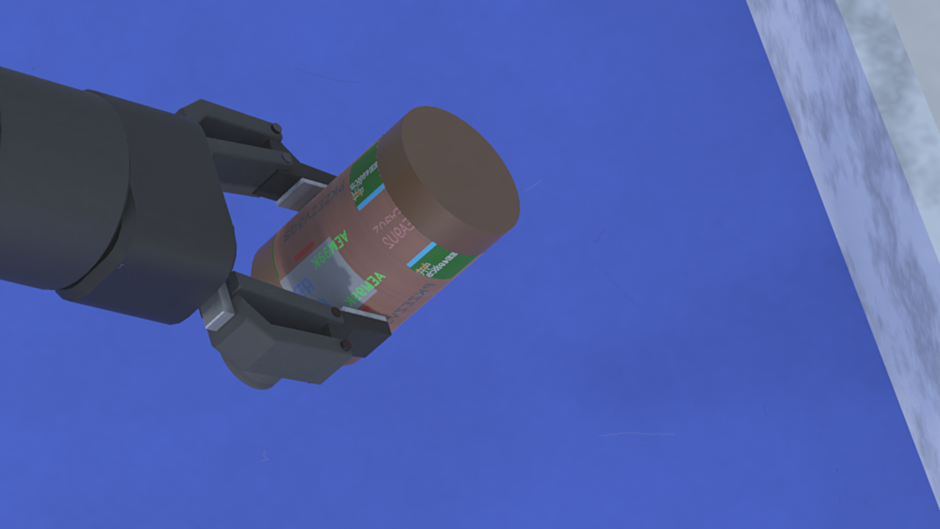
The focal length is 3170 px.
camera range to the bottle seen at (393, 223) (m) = 1.20
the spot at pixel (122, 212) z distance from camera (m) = 1.12
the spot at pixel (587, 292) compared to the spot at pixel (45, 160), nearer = spot at pixel (45, 160)
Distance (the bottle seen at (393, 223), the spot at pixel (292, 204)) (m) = 0.07
